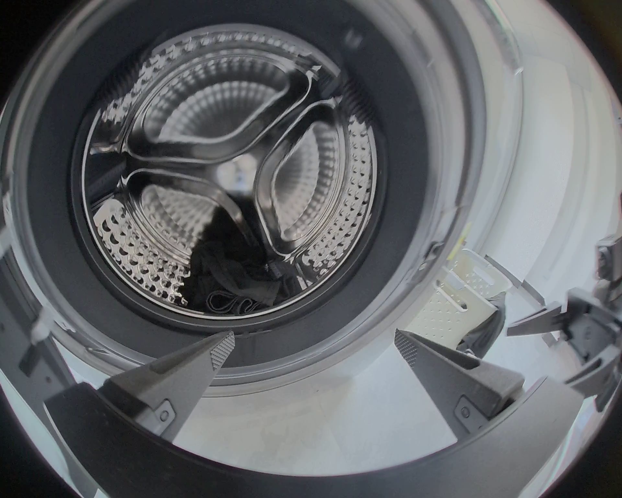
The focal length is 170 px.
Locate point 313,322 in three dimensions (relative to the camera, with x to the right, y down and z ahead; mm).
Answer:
(3, 91, 200)

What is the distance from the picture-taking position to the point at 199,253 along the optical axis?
11.18 inches

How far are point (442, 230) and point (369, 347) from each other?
0.217 meters

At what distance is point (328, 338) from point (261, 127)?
0.355 m

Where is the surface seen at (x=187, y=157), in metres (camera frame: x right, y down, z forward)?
(-0.229, -0.168, 0.245)

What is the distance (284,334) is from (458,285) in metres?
0.444

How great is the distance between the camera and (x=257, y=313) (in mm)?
221

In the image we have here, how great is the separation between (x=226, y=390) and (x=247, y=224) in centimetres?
31.4

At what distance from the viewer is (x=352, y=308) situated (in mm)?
182

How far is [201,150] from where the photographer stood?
0.809 feet

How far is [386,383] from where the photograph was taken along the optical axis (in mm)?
416

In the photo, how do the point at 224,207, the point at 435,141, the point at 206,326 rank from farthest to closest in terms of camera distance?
the point at 224,207 → the point at 206,326 → the point at 435,141

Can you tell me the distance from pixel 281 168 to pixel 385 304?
1.025 ft

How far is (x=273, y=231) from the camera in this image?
1.304 feet

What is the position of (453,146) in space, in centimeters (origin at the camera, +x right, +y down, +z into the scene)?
(11.3, -8.1, 9.5)

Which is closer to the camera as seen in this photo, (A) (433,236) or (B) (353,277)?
(A) (433,236)

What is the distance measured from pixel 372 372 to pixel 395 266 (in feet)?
1.635

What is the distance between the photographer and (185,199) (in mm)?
292

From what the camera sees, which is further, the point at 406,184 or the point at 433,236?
the point at 433,236

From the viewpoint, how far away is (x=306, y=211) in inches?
16.18

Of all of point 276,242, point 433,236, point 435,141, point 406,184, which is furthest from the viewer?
point 276,242

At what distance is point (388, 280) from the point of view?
15.7cm

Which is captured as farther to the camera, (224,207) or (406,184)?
(224,207)
